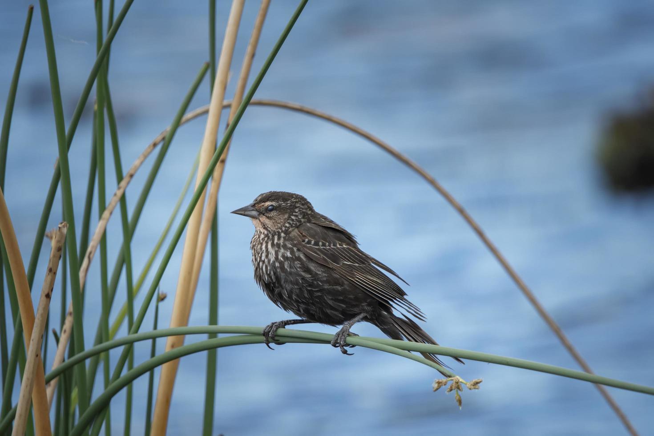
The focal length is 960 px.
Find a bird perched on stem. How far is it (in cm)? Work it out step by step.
Location: (324, 273)
Opposite edges: (239, 208), (461, 361)
Size in pixels = √((461 − 239)² + (361 − 208)²) = 270 px
Real size ≈ 17.0 cm
Distance from the camera = focal length × real size / size in pixels = 960 × 17.0 / 270 = 60.4 cm
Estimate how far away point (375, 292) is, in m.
0.591
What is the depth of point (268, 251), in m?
0.623
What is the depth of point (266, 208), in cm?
61.6
